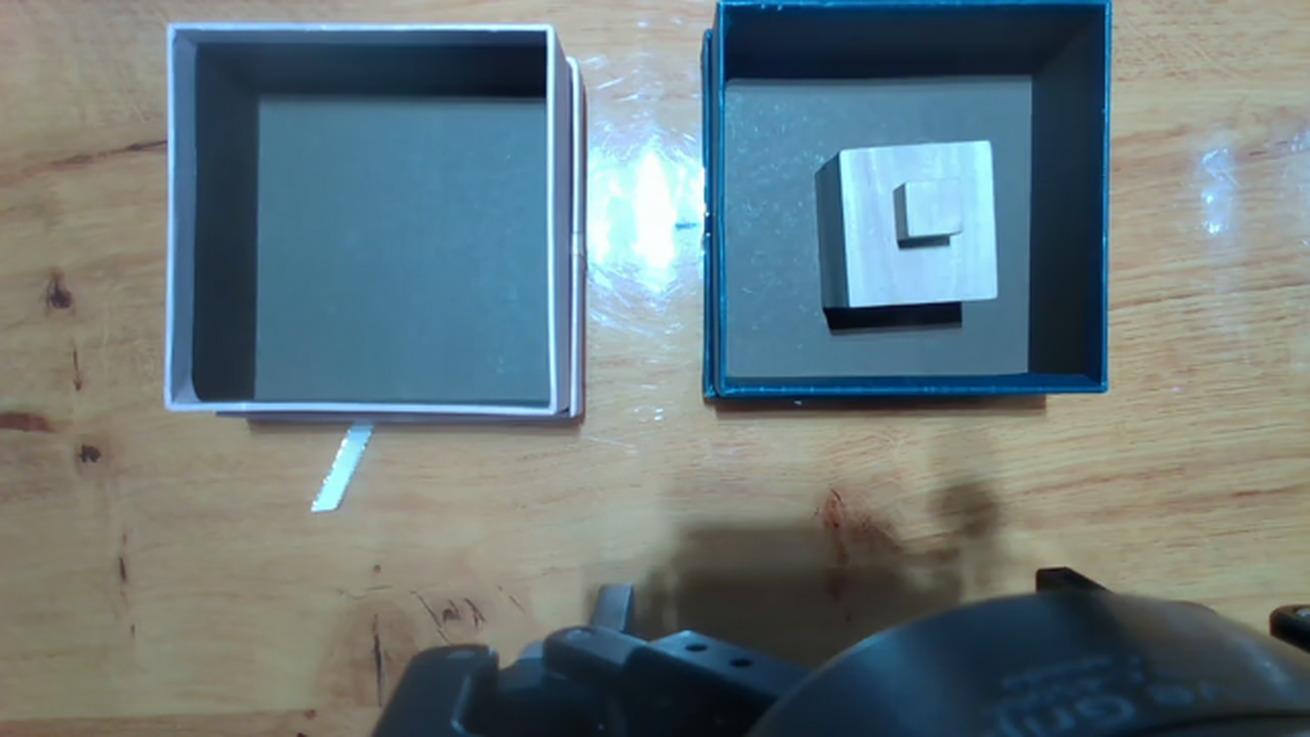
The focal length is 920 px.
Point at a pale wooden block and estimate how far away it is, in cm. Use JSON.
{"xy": [907, 254], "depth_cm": 35.8}
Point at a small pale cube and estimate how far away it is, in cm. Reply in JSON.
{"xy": [930, 213], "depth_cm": 34.0}
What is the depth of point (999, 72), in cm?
41.3
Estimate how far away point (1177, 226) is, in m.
0.425
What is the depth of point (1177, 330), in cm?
42.7
